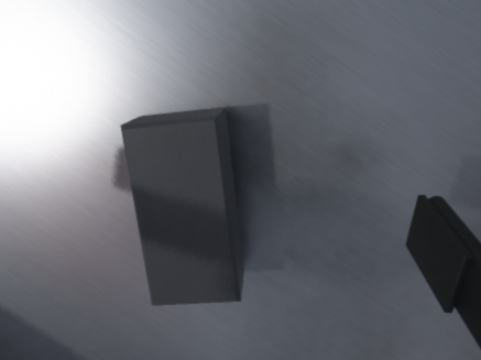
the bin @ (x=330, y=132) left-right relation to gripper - Right
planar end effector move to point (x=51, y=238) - Left: 0.054 m; down: 0.035 m
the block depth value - 0.118 m
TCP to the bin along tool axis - 0.037 m
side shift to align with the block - Left: 0.003 m
